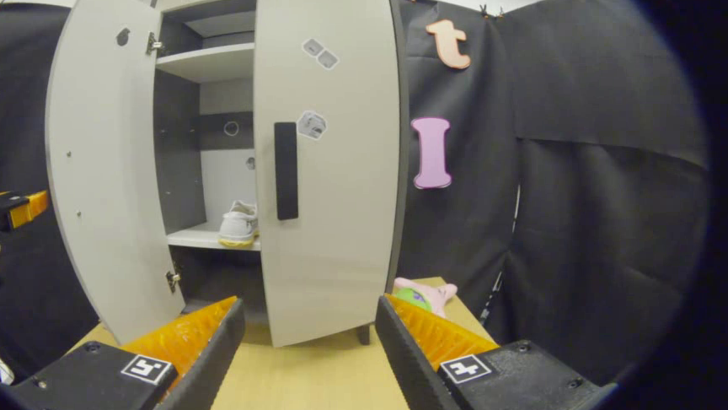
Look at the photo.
Q: I'm trying to figure out if the surface at 241,154 or the surface at 403,315 is closer to the camera. Which?
A: The nearer to the camera, of the surface at 241,154 and the surface at 403,315, is the surface at 403,315.
Q: Is the surface at 501,246 further back in the scene than the surface at 215,62? Reply YES or NO.
A: YES
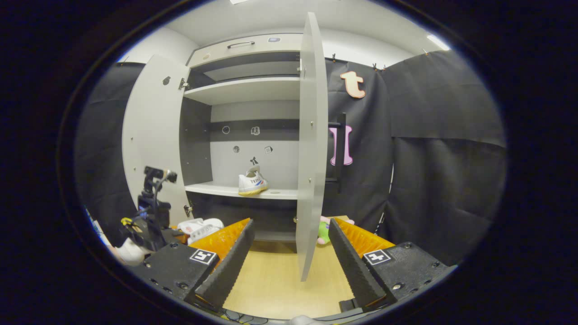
Q: I'm trying to figure out if the surface at 226,234 or the surface at 291,177 is closer to the camera. Which?
A: The nearer to the camera, of the surface at 226,234 and the surface at 291,177, is the surface at 226,234.
Q: Is the surface at 172,130 further back in the scene than the surface at 368,76? Reply YES or NO.
A: NO
